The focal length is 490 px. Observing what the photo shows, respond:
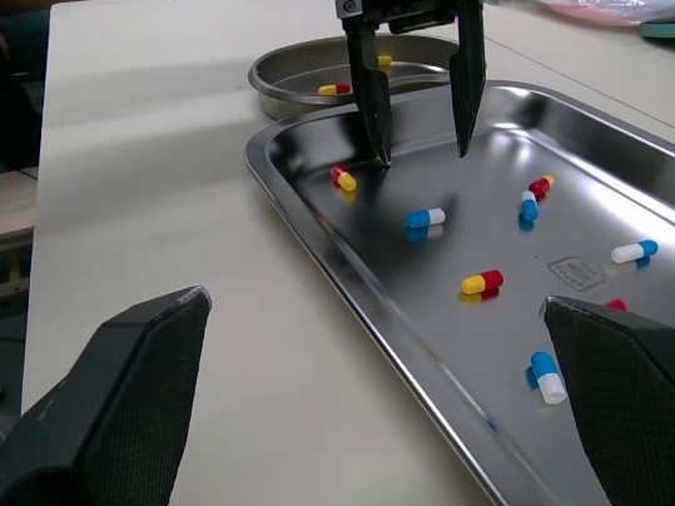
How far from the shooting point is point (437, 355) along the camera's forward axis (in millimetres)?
180

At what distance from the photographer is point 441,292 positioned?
209mm

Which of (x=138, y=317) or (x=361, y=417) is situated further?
(x=361, y=417)

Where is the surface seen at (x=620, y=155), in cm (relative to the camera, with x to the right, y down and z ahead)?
(16.4, -5.6, 28.2)

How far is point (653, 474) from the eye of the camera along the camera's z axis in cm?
6.6

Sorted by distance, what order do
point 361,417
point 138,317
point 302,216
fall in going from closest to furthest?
point 138,317 < point 361,417 < point 302,216

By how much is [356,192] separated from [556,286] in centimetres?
11.5

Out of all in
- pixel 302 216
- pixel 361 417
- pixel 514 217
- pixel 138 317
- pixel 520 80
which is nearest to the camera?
pixel 138 317

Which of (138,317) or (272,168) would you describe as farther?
(272,168)

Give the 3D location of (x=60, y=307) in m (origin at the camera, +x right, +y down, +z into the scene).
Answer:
(-0.119, 0.023, 0.209)

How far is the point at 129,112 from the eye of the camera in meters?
0.371

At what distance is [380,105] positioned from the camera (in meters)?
0.266

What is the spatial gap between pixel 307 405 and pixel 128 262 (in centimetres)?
12.1

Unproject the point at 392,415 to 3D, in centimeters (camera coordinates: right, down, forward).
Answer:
(1.9, 5.7, 17.0)

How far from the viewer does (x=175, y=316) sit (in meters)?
0.082

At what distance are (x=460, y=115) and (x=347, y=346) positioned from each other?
0.467 ft

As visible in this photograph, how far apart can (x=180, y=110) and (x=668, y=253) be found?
329 millimetres

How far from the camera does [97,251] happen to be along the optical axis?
0.240 metres

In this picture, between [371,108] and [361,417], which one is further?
[371,108]

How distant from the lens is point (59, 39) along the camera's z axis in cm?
49.2

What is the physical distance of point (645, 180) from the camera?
26.9cm

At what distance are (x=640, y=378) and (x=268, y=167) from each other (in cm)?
19.7

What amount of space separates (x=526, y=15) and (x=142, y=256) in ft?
1.879
